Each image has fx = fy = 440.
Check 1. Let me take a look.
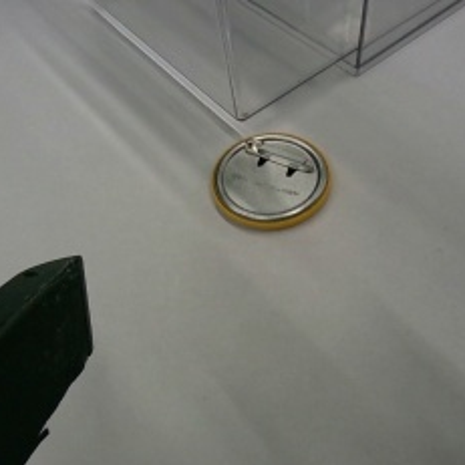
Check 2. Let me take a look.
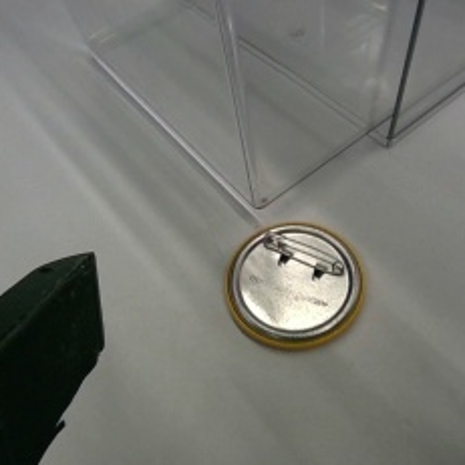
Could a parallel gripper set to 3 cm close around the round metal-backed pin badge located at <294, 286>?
no
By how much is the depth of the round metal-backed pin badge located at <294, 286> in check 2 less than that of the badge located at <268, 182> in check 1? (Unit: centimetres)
2.3 cm
